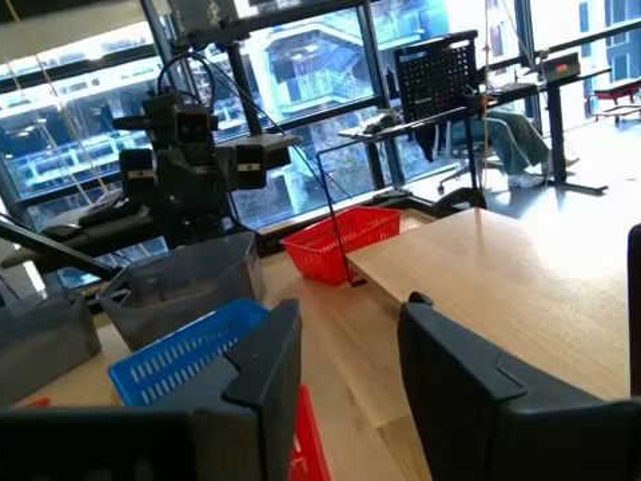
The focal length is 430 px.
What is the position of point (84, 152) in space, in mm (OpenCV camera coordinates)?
(-1855, -688, 3353)

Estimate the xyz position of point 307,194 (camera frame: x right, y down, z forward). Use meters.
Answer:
(-0.100, -0.356, 3.365)

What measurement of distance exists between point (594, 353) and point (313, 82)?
350.7cm

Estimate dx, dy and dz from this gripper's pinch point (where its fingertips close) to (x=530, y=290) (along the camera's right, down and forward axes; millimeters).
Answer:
(175, 25, 270)

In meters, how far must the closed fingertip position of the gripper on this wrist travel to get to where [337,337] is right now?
0.365

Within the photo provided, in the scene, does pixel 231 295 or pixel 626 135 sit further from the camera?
pixel 626 135

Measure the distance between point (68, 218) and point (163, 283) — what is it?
705 mm

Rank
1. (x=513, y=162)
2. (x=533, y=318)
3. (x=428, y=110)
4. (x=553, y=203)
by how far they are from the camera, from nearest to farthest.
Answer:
(x=533, y=318)
(x=428, y=110)
(x=553, y=203)
(x=513, y=162)

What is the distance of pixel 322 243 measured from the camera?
2.203ft

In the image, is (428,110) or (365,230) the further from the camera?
(428,110)

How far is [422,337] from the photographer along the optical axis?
0.086 metres

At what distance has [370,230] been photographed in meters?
0.602

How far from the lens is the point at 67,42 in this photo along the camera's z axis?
10.571ft

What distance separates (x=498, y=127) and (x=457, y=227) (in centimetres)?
309.3

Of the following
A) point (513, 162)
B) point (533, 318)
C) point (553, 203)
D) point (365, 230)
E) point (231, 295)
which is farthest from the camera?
point (513, 162)

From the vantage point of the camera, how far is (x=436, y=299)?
15.75 inches

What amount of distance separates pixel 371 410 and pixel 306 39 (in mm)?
3549

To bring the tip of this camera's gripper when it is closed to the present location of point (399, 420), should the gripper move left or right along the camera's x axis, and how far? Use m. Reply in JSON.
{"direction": "right", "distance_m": 0.053}

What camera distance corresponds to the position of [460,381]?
2.81 inches

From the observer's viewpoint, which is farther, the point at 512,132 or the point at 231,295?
the point at 512,132

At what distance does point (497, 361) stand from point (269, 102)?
3.620 m

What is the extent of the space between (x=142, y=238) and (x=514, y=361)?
115.4cm

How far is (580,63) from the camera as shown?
2768mm

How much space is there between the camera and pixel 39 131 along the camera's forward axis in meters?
3.279

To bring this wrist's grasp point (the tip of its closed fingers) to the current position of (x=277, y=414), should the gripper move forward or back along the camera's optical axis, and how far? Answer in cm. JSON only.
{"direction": "back", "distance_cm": 4.2}

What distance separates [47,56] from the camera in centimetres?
320.3

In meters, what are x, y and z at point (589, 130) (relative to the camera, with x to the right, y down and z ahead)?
(2.630, -1.079, 4.272)
